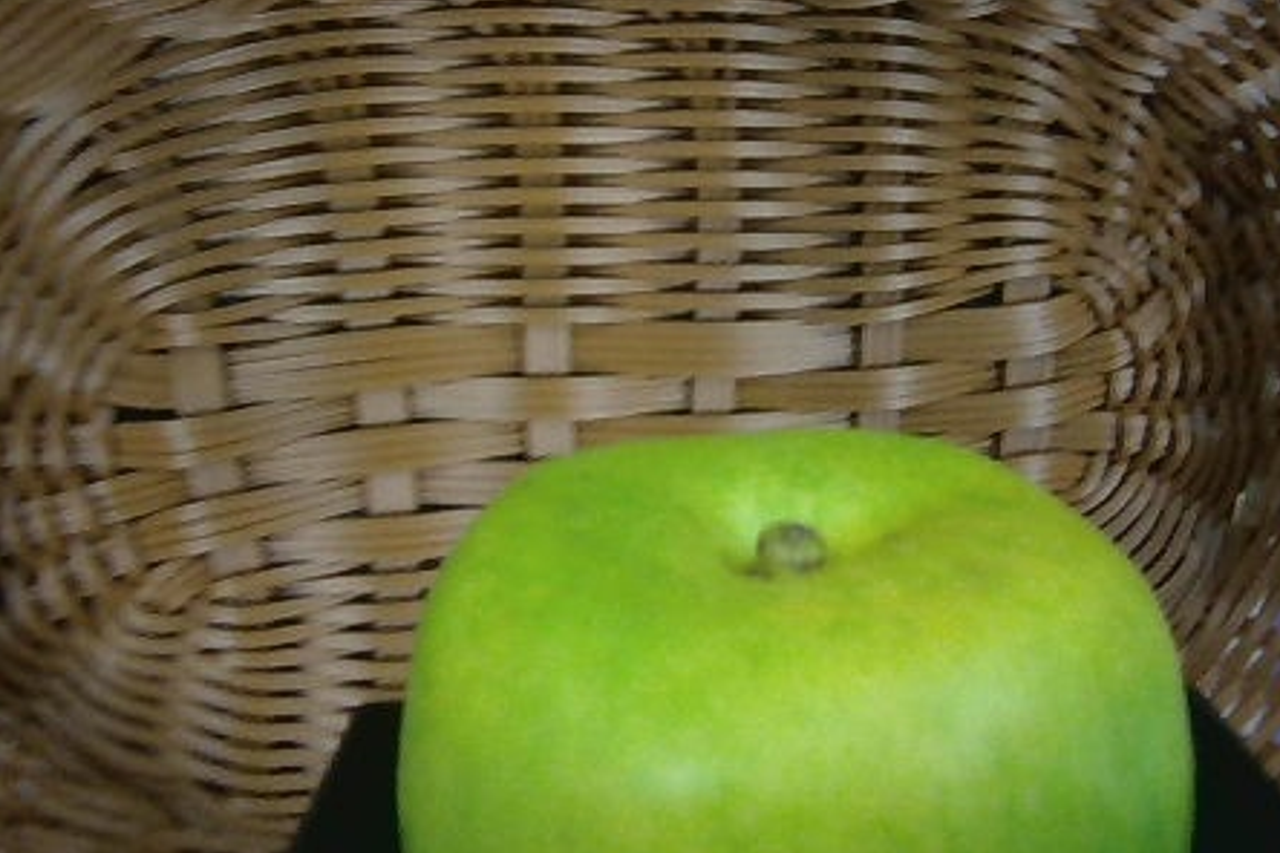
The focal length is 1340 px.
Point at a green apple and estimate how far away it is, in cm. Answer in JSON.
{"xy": [791, 687], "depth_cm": 12.5}
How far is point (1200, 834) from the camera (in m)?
0.126
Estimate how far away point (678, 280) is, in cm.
24.5
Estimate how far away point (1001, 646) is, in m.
0.129
